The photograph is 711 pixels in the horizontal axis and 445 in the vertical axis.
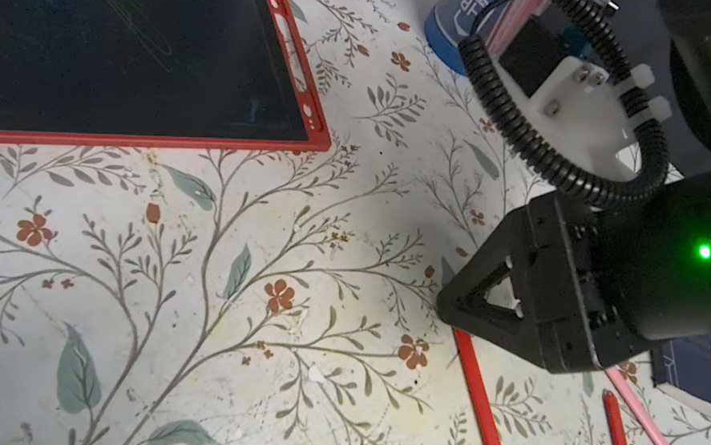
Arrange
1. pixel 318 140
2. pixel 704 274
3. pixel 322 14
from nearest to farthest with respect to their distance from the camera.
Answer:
pixel 704 274 < pixel 318 140 < pixel 322 14

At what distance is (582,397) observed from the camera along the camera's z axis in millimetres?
316

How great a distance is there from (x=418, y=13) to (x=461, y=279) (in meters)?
0.25

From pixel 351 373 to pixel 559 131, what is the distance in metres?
0.14

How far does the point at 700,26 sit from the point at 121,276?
0.714 ft

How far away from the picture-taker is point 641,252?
194 millimetres

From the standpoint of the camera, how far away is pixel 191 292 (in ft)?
0.78

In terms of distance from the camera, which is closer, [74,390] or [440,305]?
[74,390]

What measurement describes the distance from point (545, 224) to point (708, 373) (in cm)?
25.3

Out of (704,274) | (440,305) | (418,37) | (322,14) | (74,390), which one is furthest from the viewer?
(418,37)

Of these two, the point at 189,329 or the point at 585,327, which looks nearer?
the point at 585,327

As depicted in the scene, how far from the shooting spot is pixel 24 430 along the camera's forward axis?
0.19 metres

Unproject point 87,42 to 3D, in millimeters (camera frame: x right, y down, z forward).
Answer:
(-134, -84, 271)

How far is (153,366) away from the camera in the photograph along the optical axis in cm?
21.7

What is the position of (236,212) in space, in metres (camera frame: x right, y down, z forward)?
(-0.059, -0.004, 0.268)

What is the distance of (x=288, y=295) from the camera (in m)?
0.26

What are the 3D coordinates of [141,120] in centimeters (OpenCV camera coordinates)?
(-10.4, -4.6, 26.3)

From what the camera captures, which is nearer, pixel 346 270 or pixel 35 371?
pixel 35 371

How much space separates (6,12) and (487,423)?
300 millimetres

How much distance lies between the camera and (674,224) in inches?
7.41

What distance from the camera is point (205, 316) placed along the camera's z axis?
236 millimetres

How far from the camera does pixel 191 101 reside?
283 mm

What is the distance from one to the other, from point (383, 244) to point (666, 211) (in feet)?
0.48
